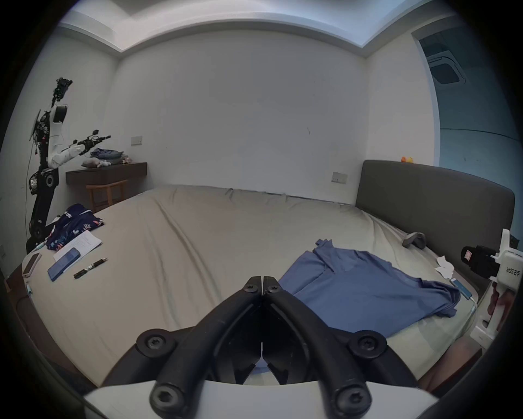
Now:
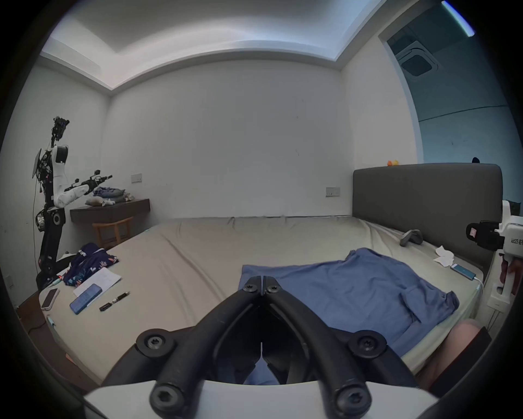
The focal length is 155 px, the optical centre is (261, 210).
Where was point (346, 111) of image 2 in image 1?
[365, 99]
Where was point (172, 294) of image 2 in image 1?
[150, 265]
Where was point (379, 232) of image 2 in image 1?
[382, 228]
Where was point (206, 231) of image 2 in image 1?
[201, 200]
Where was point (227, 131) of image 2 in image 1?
[236, 99]
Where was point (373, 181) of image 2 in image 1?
[383, 175]
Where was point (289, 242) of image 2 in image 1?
[288, 223]
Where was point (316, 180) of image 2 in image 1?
[324, 163]
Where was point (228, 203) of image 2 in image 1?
[228, 173]
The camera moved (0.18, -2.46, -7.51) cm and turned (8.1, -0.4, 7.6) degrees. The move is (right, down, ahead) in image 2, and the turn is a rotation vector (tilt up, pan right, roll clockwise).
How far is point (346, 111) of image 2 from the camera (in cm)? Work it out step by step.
Same point in image 1: (365, 99)
Lens distortion: too large to triangulate
Estimated depth: about 139.0 cm
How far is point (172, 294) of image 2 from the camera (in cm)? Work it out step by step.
Same point in image 1: (150, 265)
Lens distortion: too large to triangulate
Estimated depth: about 40.2 cm
